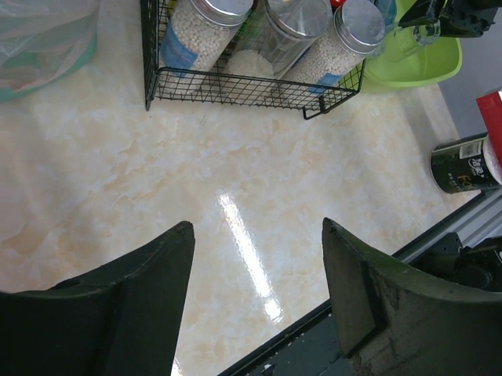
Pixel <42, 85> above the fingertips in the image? Yes.
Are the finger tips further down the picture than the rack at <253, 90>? Yes.
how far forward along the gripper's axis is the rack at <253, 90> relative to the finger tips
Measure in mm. I'd say 250 millimeters.
